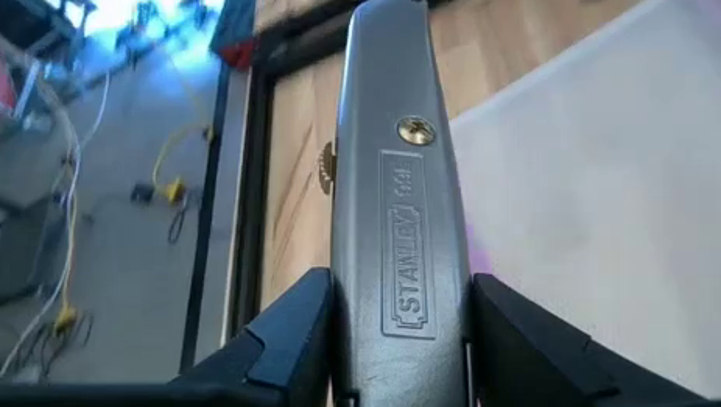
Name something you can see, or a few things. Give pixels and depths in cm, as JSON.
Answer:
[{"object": "utility knife", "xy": [396, 239], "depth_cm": 10.4}]

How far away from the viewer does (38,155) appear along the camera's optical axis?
10.587 feet

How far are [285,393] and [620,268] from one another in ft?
0.977

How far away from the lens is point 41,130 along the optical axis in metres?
3.377

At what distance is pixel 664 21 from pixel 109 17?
12.418 feet

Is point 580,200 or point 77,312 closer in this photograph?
point 580,200

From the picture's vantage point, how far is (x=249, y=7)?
2401 mm

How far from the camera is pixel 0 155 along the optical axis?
11.706 ft

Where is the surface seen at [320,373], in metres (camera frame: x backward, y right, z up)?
(-0.082, -0.007, -0.028)

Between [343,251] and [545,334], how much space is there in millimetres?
43

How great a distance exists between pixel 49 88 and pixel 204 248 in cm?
239.7

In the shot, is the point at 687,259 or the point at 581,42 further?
the point at 581,42

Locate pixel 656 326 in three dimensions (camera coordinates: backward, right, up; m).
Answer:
(-0.284, 0.167, -0.070)

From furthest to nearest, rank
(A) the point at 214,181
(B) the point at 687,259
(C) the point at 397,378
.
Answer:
(A) the point at 214,181 > (B) the point at 687,259 > (C) the point at 397,378

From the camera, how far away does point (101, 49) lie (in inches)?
134.70

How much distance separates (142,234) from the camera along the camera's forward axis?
2.290 meters

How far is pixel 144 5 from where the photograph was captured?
10.735ft

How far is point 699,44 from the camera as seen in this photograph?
0.339 metres
